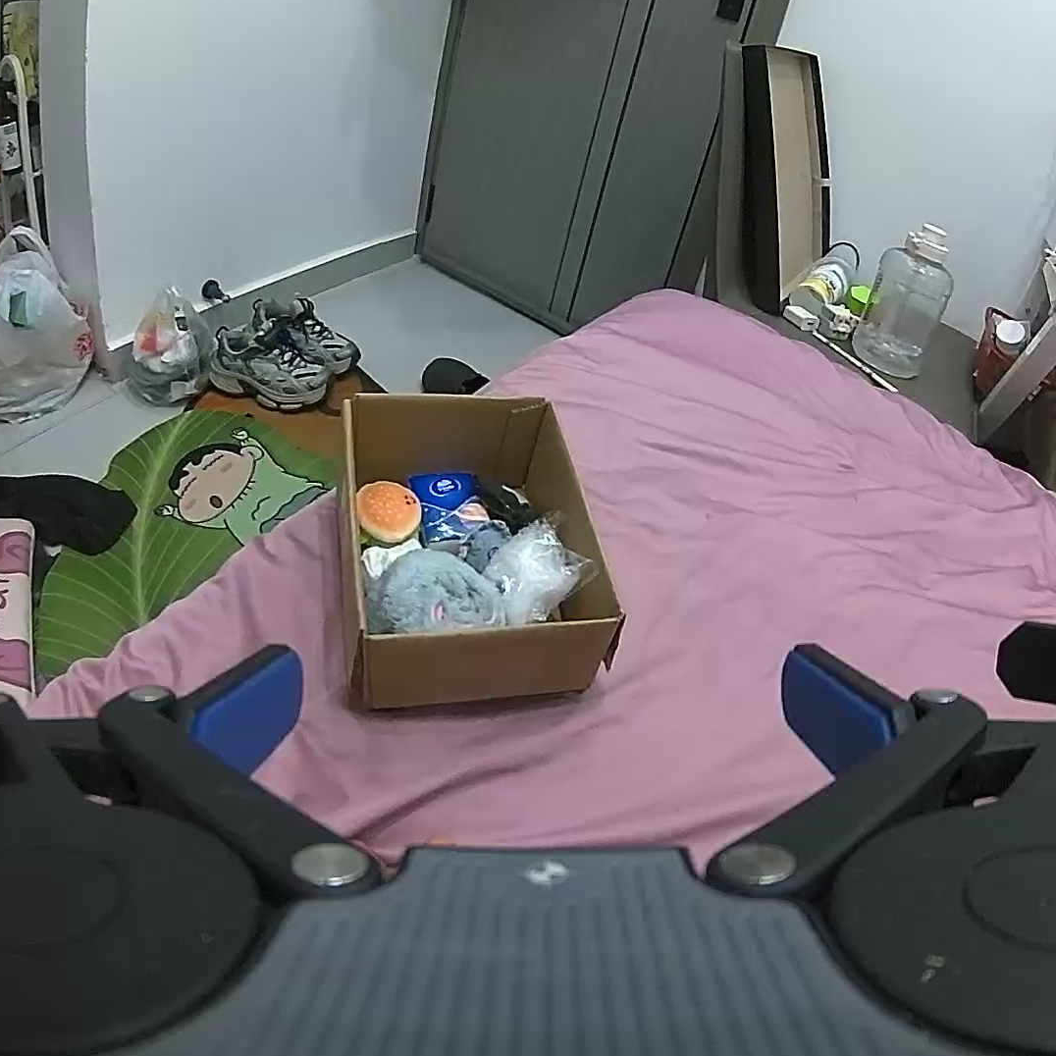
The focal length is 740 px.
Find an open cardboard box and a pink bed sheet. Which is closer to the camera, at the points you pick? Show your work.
Open cardboard box: at (476, 667), depth ≈ 41.3 cm
Pink bed sheet: at (800, 530), depth ≈ 63.2 cm
Compare the depths: 41.3 < 63.2
Closer: open cardboard box
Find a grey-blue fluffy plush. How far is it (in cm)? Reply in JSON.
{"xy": [432, 599], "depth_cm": 42.2}
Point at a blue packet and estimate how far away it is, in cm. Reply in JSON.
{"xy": [444, 493], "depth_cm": 54.7}
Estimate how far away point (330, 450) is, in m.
1.255
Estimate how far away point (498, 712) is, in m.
0.450
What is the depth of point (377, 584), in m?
0.433
